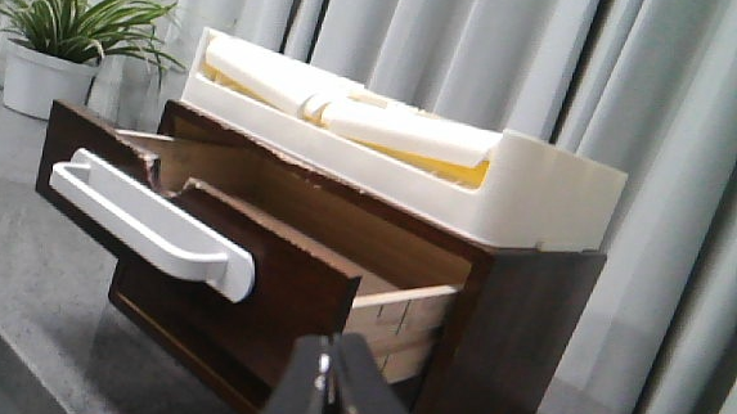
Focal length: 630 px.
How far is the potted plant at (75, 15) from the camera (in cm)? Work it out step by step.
True size ≈ 35.0 cm
Endpoints: (1, 28), (166, 0)
Apparent size = √((166 - 1)² + (28 - 0)²) = 167 px
Depth = focal length × true size / apparent size = 630 × 35.0 / 167 = 132.0 cm
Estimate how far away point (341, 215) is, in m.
0.580
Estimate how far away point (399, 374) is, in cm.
38.6
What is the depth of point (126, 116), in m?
1.477
